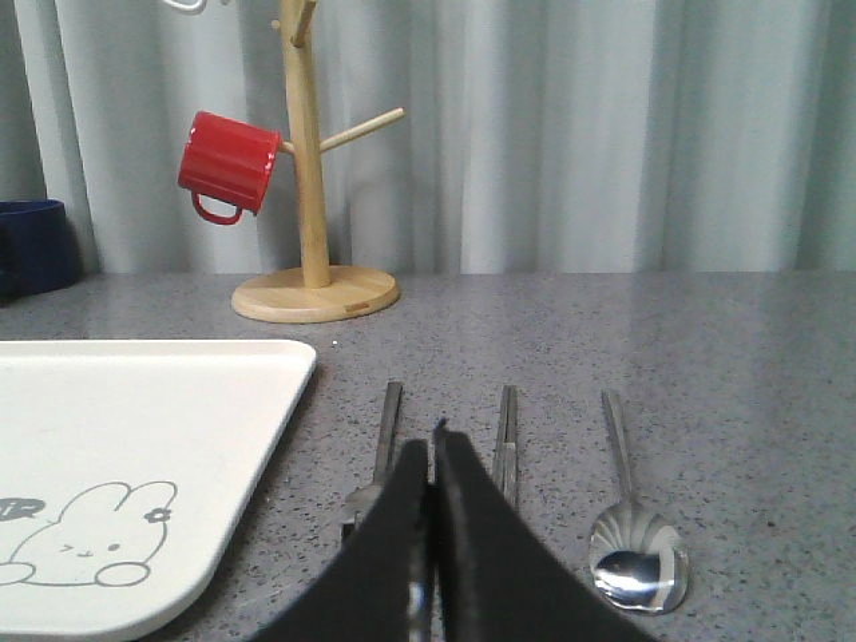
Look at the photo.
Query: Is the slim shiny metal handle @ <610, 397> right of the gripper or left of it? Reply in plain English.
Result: The slim shiny metal handle @ <610, 397> lies to the gripper's right.
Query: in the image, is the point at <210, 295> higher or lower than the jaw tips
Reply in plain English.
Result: In the image, the point at <210, 295> appears higher than the jaw tips.
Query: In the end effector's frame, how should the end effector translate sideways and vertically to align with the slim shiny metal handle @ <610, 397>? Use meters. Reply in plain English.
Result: In the gripper's frame, pointing the fingers straight at the slim shiny metal handle @ <610, 397> calls for a shift of 0.108m right and 0.121m down.
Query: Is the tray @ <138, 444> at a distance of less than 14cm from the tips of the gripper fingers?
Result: no
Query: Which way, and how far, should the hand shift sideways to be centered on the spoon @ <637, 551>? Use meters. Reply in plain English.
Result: The lateral move that lines the hand up with the spoon @ <637, 551> is 0.079m right.
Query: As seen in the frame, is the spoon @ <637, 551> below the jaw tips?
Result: Yes.
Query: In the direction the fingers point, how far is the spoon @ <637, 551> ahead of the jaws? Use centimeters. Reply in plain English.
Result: The forward distance from the fingertips along the gripper's axis to the spoon @ <637, 551> is 11.1cm.
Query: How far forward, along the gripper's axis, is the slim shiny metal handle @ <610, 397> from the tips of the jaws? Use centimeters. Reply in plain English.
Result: Counting only the direction the gripper points, the slim shiny metal handle @ <610, 397> is ahead of the jaw tips by 25.6cm.
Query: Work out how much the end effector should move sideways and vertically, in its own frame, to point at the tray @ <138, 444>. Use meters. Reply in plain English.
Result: Aligning the claw with the tray @ <138, 444> in the tool frame takes 0.157m left and 0.124m down.
